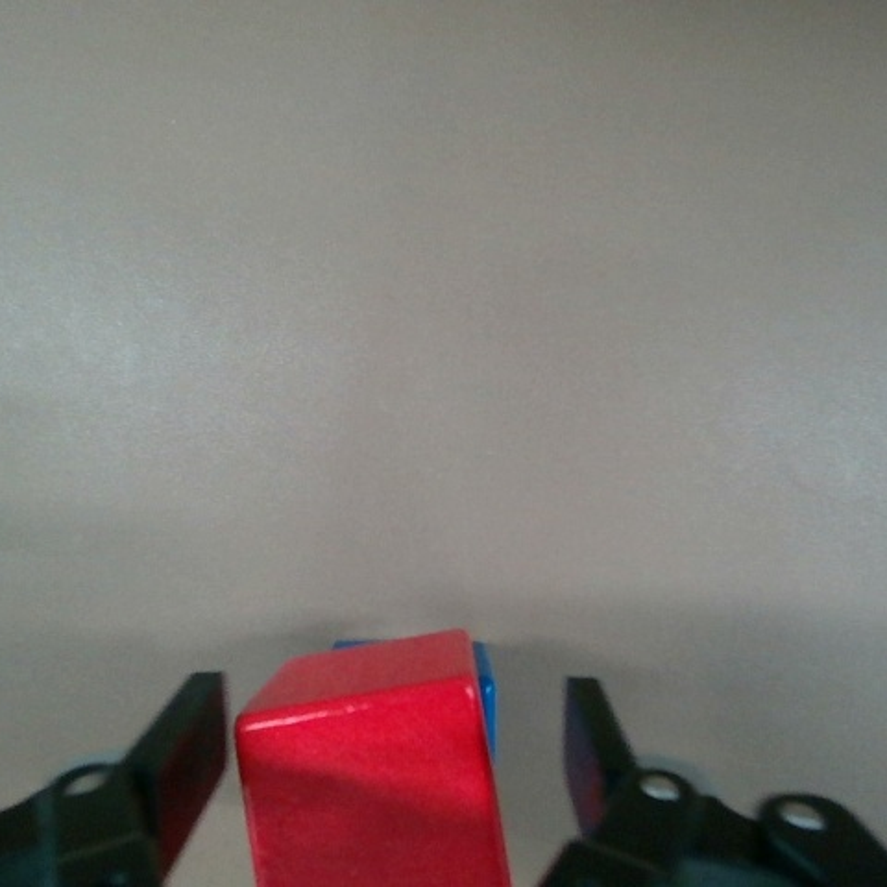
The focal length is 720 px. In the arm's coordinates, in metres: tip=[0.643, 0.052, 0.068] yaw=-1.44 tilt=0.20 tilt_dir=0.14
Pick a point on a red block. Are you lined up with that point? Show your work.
Red block: at (368, 767)
Going straight down, the gripper lands at: (401, 706)
Offset right in the image ~ -0.006 m
Offset up in the image ~ -0.004 m
Image right, in the arm's axes = (cos(yaw), sin(yaw)) = (cos(-1.44), sin(-1.44)) = (0.130, -0.991)
Image up, in the arm's axes = (-sin(yaw), cos(yaw)) = (0.991, 0.130)
Move = offset right * image right + offset up * image up = -0.006 * (0.130, -0.991) + (-0.004) * (0.991, 0.130) = (-0.005, 0.005) m
New position = tip + move = (0.643, 0.052) + (-0.005, 0.005) = (0.638, 0.057) m
Length of the move = sqrt((-0.005)**2 + 0.005**2) = 0.007 m
Lined up (within 0.02 m)? 0.007 < 0.02, so yes
